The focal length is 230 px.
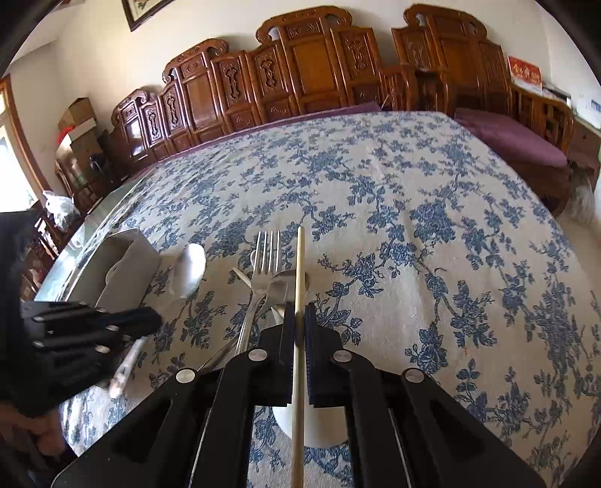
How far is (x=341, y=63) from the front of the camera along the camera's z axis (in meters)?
0.863

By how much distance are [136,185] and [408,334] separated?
0.850 metres

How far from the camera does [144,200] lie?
1.605ft

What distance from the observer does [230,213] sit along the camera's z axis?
1.010ft

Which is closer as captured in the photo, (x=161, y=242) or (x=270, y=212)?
(x=270, y=212)

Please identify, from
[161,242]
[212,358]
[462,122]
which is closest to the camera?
[212,358]

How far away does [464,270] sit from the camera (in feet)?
0.528

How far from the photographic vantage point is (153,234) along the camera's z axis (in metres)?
0.340

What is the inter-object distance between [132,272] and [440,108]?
0.911 meters

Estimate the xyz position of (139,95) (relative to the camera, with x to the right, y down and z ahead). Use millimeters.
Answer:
(-1170, -1155, 1086)

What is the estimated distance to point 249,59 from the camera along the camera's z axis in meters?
0.923

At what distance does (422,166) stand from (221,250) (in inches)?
11.55

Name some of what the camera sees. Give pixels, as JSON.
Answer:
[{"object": "chopstick", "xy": [299, 270]}]

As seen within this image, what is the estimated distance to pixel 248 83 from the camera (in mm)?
1011

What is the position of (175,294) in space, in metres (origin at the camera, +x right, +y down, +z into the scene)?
(-0.136, 0.045, 0.227)

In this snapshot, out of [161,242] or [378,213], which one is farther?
[161,242]

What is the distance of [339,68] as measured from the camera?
88.4 centimetres

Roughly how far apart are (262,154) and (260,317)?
368 mm
